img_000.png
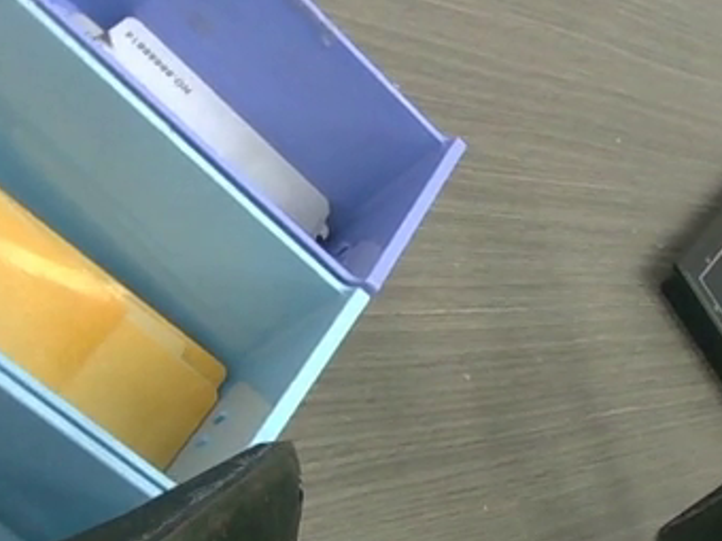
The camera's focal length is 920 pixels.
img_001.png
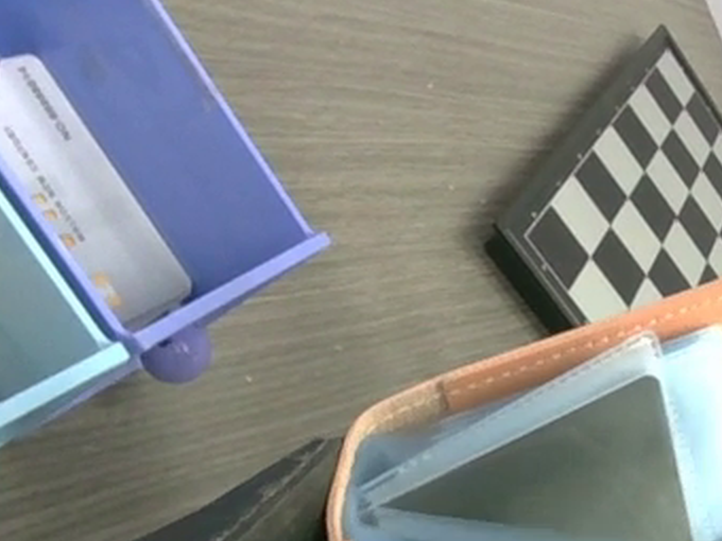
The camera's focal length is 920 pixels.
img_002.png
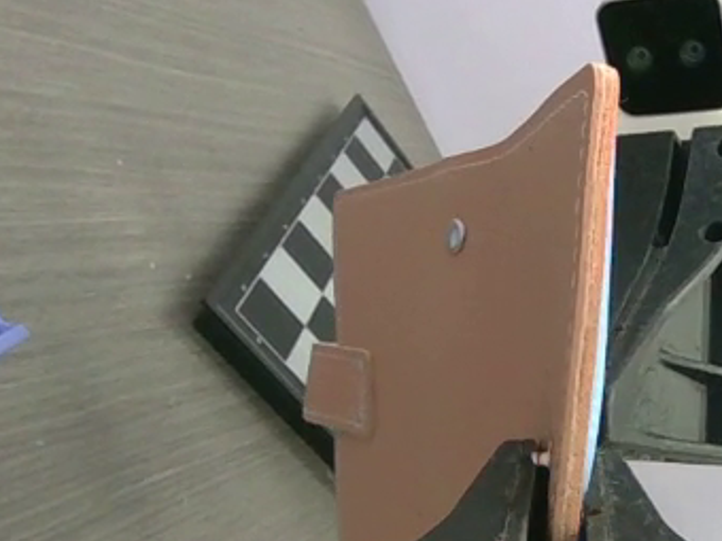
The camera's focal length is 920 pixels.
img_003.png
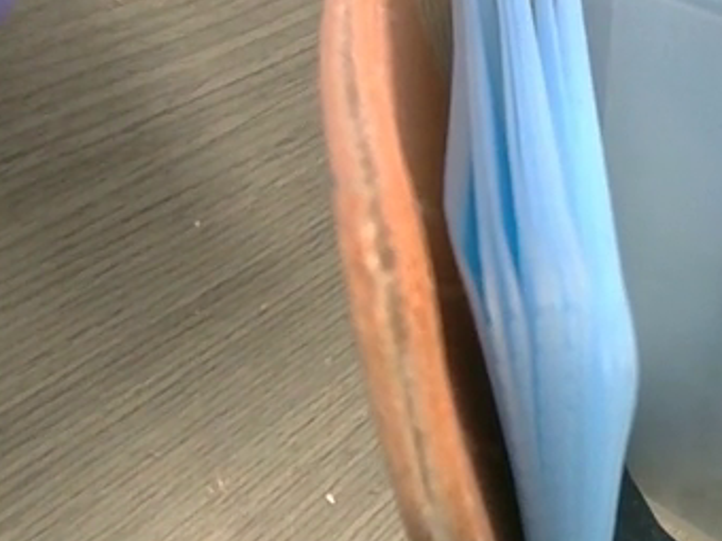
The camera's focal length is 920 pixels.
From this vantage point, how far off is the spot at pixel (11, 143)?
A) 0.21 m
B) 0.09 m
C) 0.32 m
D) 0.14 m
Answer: A)
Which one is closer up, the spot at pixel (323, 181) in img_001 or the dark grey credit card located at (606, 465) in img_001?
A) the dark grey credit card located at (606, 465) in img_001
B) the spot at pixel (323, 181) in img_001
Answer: A)
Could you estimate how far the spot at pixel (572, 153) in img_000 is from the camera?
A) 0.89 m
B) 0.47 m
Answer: B)
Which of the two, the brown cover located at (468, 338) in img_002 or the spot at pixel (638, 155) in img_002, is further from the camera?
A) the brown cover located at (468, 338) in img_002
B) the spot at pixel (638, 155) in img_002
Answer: B)
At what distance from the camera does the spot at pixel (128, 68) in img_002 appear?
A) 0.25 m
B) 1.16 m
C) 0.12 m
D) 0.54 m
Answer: D)
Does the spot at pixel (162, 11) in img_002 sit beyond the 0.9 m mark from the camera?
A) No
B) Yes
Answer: A)
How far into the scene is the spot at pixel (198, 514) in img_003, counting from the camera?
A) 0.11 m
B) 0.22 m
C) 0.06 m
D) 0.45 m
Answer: B)
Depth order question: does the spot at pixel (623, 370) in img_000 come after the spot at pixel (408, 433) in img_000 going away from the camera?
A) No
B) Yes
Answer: B)
